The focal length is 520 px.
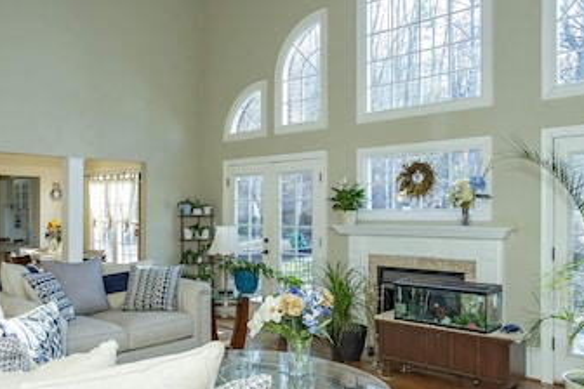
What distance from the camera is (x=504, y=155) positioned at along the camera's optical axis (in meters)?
4.67

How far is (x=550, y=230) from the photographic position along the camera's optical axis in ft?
14.5

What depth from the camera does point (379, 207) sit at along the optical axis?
5486 mm

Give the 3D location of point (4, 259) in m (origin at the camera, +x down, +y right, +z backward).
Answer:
(1.30, -5.73, -9.91)

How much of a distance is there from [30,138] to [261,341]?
3.30m

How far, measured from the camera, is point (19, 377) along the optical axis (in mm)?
1504

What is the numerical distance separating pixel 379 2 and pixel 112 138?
11.1 ft

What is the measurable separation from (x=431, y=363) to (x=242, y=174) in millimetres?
3397

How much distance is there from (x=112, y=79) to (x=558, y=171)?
4797 millimetres

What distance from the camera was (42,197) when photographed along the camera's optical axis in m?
10.00

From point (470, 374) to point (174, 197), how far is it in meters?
4.27

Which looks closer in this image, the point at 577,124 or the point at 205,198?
the point at 577,124

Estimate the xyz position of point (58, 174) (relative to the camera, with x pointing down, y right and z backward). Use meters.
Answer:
(-0.39, -4.66, -10.08)

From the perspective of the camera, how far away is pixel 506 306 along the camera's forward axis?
4.62 metres

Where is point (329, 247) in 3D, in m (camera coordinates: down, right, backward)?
(0.59, 0.39, -5.80)

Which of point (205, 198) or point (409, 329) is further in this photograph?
point (205, 198)

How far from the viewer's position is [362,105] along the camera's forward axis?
18.4ft

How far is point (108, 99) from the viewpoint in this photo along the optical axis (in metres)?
6.16

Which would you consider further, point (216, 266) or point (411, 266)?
point (216, 266)

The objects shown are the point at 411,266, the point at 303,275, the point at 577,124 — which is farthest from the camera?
the point at 303,275

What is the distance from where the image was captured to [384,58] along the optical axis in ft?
18.2

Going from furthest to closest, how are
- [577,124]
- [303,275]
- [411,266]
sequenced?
[303,275] → [411,266] → [577,124]

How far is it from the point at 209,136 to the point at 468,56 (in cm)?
346
